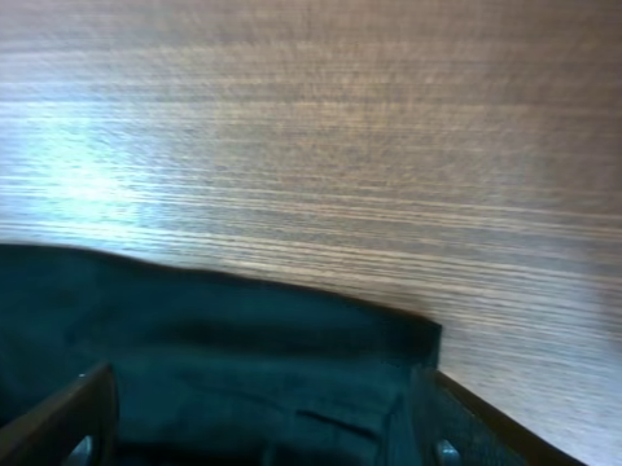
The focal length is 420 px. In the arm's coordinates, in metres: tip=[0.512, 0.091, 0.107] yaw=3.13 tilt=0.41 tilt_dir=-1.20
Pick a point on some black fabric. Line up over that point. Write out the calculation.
Black fabric: pixel (263, 366)
Going straight down, the gripper lands at: (309, 293)
Error right in the picture ≈ -0.023 m
Error up in the picture ≈ -0.038 m
Picture right, in the arm's axes = (cos(yaw), sin(yaw)) = (cos(3.13), sin(3.13)) = (-1.000, 0.012)
Picture up, in the arm's axes = (-sin(yaw), cos(yaw)) = (-0.012, -1.000)
Move = error right × picture right + error up × picture up = -0.023 × (-1.000, 0.012) + (-0.038) × (-0.012, -1.000) = (0.023, 0.038) m
New position = tip + move = (0.512, 0.091) + (0.023, 0.038) = (0.535, 0.129) m
Distance to move = √(0.023² + 0.038²) = 0.044 m
Already lined up (within 0.02 m)? 0.044 ≥ 0.02, so no
